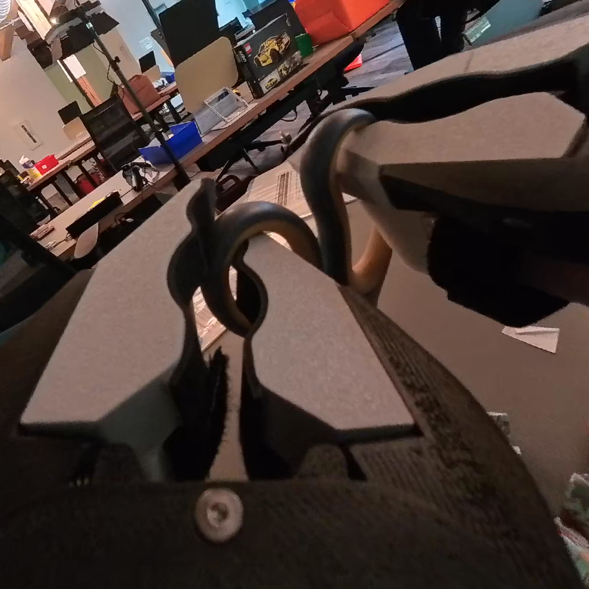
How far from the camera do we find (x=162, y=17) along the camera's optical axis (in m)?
1.40

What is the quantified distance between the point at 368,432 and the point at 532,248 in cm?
5.3

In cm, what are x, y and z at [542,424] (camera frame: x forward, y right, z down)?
(24.8, 12.5, 6.4)

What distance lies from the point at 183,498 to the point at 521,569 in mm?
42

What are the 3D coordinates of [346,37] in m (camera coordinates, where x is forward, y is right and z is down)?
(2.026, 0.265, -1.372)

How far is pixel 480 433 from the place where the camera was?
2.88 inches

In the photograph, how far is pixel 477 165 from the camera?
9.5cm

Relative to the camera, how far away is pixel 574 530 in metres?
0.21

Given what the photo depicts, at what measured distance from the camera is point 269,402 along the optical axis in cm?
7.3

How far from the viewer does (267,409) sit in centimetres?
7.4

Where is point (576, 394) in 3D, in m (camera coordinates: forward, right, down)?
(0.252, 0.144, 0.048)

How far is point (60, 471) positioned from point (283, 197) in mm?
544

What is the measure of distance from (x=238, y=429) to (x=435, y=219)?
246 mm

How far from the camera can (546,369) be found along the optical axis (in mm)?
267

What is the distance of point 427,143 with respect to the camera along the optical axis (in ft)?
0.35

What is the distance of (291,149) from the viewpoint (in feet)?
8.53

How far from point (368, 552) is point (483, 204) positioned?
0.227 feet
